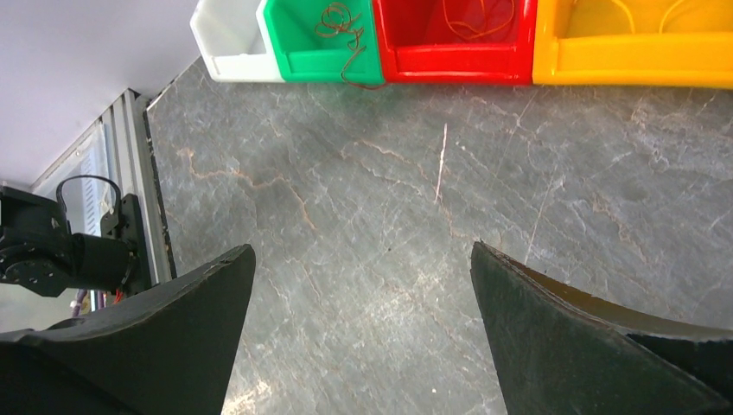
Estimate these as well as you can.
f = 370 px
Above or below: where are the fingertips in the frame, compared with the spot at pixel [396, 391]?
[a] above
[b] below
[a]
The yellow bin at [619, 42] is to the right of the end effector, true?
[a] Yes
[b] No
[a]
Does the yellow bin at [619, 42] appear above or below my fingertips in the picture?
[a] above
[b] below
[a]
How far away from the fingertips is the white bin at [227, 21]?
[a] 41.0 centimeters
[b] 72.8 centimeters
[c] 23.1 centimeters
[a]
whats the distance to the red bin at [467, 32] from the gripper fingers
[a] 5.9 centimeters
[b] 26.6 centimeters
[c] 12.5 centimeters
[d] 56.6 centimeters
[b]
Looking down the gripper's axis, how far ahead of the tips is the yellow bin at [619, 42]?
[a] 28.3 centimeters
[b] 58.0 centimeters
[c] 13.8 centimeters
[c]
